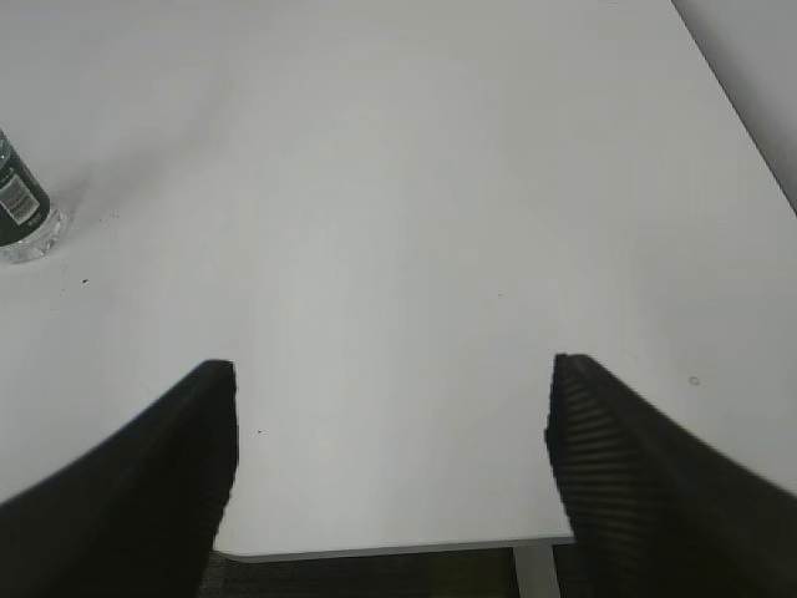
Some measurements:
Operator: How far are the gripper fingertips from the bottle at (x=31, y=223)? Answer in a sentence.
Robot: The separation between the fingertips and the bottle at (x=31, y=223) measures 403 millimetres.
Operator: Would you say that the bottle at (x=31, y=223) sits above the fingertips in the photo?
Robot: Yes.
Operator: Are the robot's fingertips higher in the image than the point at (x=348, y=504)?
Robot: Yes.
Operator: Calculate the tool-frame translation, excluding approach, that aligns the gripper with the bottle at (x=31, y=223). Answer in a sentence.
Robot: The in-plane displacement from the gripper axis to the bottle at (x=31, y=223) amounts to 246 millimetres to the left and 70 millimetres down.
